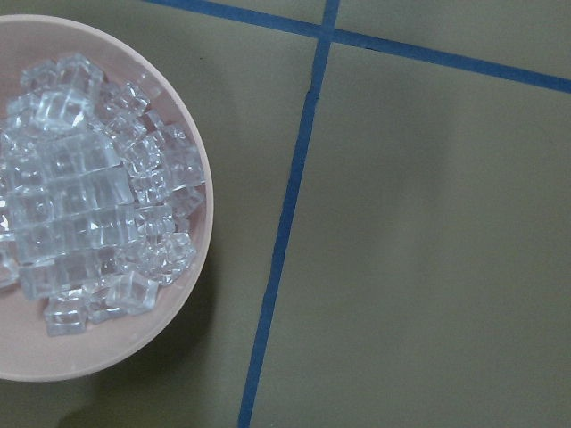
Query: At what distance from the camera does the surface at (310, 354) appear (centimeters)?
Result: 33.0 cm
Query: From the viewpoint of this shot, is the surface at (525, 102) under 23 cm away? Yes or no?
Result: no
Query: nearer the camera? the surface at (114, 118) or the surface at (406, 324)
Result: the surface at (114, 118)
